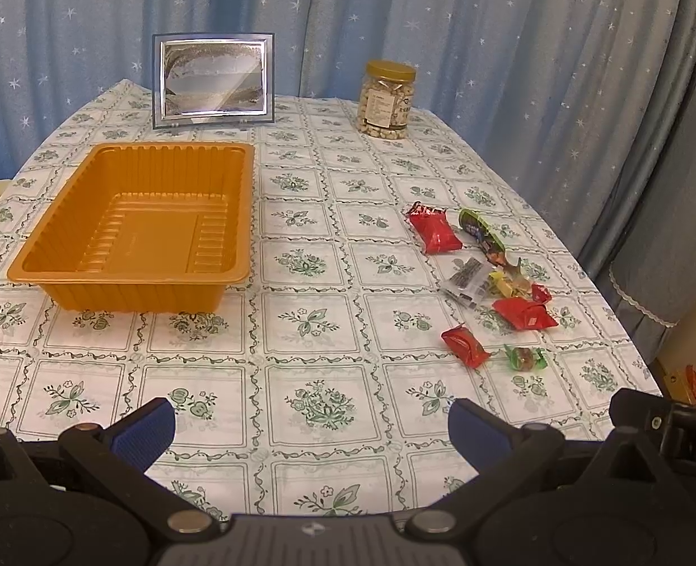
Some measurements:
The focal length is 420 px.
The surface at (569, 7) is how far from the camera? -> About 81.4 cm.
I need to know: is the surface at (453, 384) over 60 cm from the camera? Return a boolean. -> False
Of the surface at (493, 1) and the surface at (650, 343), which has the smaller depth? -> Looks like the surface at (493, 1).
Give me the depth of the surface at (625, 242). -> Around 129.2 cm.
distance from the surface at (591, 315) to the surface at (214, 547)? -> About 53.6 cm apart.
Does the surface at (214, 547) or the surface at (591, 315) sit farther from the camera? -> The more distant is the surface at (591, 315).
